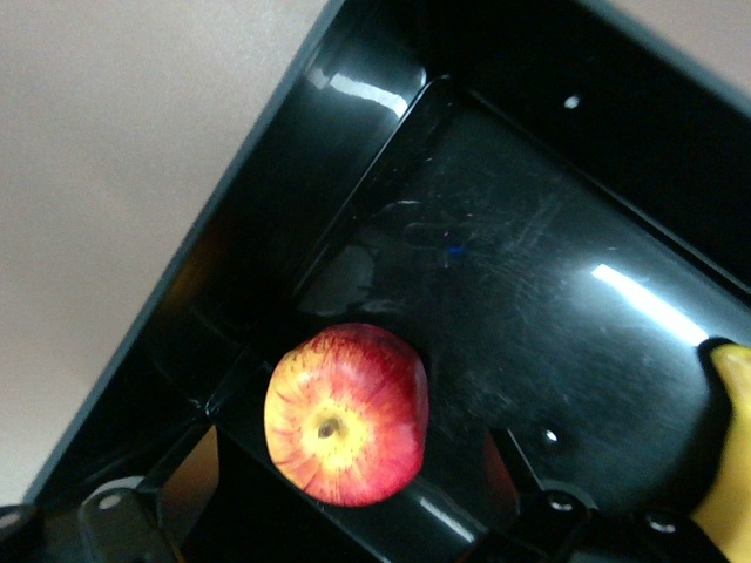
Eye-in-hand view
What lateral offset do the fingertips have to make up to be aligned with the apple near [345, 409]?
Left: 0.002 meters
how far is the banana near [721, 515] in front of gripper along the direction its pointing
0.023 meters
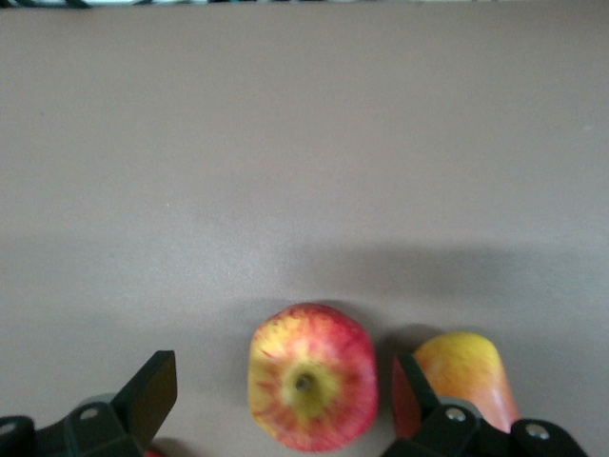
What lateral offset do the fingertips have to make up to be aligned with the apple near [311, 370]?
Right: 0.012 meters
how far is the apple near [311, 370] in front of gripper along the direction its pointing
0.007 meters
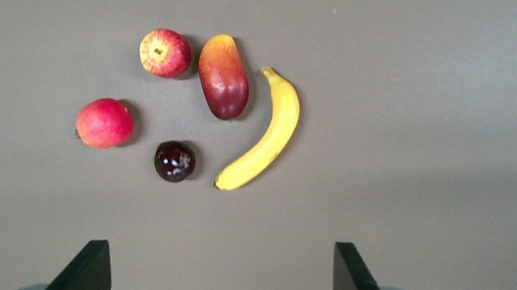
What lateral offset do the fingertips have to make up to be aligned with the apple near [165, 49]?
Left: 0.101 meters
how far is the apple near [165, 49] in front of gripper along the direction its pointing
0.372 meters
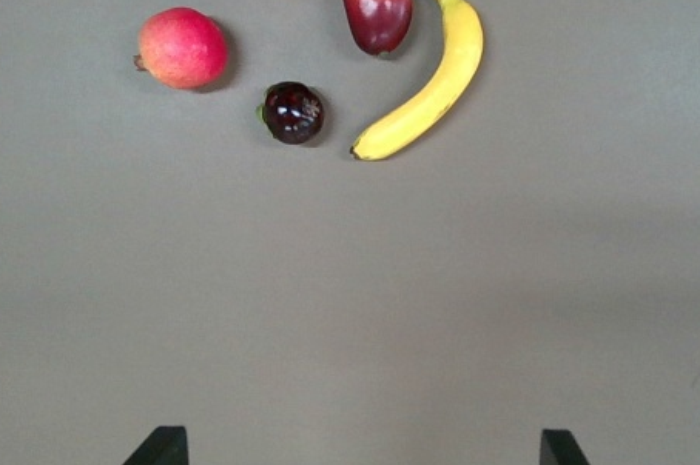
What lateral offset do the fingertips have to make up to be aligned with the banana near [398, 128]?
Right: 0.007 meters
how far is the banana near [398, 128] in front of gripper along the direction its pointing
0.430 meters
